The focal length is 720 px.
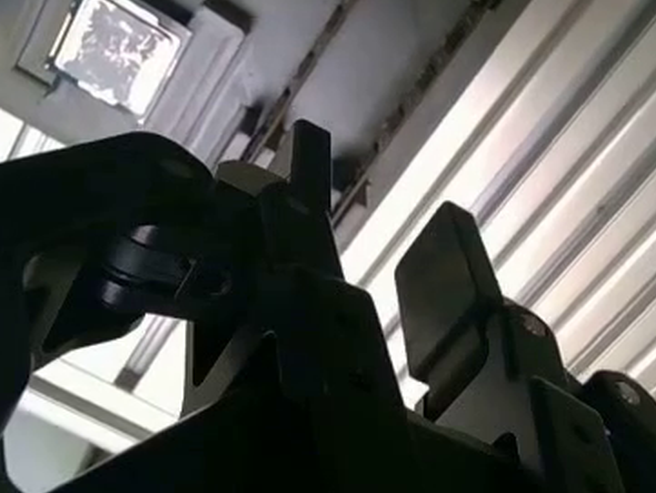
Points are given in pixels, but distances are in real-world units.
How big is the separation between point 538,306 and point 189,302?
21.4cm

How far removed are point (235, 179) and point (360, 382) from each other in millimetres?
53

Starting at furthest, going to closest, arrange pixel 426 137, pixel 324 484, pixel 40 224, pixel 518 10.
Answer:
pixel 426 137 → pixel 518 10 → pixel 40 224 → pixel 324 484

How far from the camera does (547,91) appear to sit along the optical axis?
251 mm

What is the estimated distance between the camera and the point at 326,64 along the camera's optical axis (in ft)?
0.790

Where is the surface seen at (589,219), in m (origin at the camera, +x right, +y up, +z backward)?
(0.101, 0.011, -0.273)

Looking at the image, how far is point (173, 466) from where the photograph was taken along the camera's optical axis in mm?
71

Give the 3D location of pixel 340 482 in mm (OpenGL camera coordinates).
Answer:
(1, -22, -67)

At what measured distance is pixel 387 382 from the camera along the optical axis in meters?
0.084

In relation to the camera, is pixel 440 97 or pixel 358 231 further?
pixel 358 231

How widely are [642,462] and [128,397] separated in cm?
25.9

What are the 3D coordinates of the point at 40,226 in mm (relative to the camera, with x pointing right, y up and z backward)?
(-35, 2, -88)

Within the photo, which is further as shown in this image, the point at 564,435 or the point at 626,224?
the point at 626,224

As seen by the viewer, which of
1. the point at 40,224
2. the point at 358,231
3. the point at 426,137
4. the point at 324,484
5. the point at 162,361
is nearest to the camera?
the point at 324,484

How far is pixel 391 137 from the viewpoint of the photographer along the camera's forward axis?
251 millimetres

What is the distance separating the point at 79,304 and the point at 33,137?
0.190 m

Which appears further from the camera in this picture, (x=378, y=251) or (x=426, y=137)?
(x=378, y=251)

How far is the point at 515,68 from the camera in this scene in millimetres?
247

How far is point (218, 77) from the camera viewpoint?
0.785ft

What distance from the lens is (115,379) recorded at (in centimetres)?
31.8

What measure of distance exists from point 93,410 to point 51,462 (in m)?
0.039

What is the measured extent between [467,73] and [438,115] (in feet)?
0.058

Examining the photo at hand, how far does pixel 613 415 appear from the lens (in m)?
0.108
